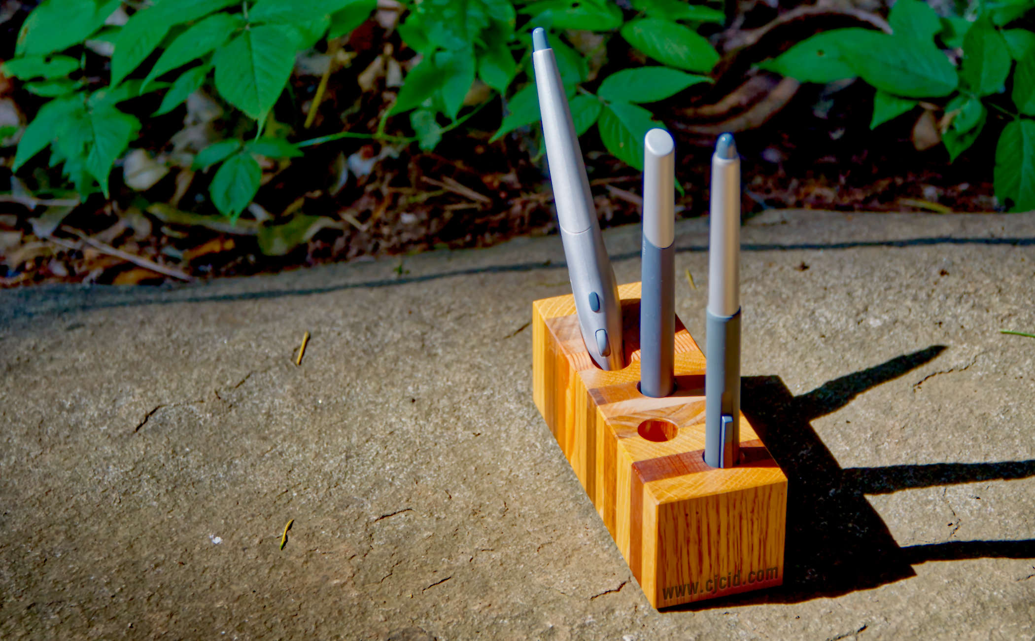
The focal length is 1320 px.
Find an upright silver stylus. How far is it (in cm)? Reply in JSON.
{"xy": [578, 216], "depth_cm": 50.8}
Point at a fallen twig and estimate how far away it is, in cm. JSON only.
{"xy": [120, 255], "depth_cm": 76.3}
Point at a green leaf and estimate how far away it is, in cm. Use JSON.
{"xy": [647, 84], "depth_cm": 64.9}
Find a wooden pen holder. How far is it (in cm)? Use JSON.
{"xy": [659, 463], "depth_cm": 46.7}
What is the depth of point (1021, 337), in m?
0.585
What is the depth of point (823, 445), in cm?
54.2
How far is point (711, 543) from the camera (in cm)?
46.3
